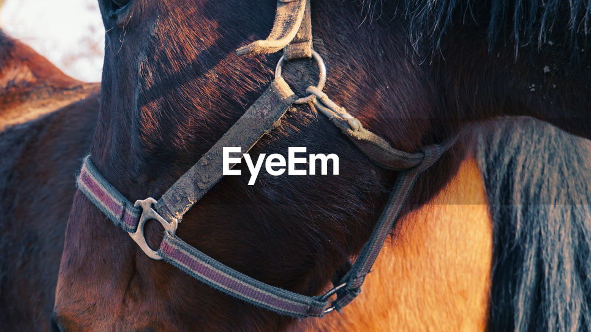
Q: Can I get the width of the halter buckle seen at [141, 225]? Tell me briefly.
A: Approximately 4.4 cm.
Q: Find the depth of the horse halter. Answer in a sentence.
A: I'd estimate 94.2 cm.
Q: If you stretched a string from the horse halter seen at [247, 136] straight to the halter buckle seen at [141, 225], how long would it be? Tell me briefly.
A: Around 13.3 cm.
